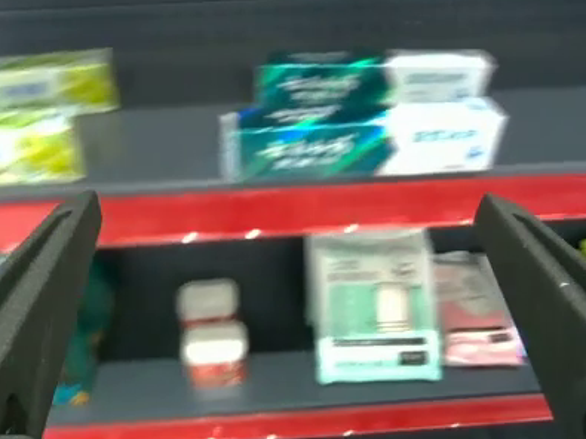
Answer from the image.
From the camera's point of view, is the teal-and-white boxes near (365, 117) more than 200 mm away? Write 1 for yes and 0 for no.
1
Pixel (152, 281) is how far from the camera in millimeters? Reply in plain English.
Roughly 769 mm from the viewpoint.
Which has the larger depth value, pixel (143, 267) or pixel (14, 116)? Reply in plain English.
Probably pixel (143, 267).
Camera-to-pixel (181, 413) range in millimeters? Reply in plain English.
638 mm or so.
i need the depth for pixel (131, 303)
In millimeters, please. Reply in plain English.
Close to 757 mm.
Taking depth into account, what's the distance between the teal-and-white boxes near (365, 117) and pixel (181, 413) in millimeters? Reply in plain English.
roughly 474 mm
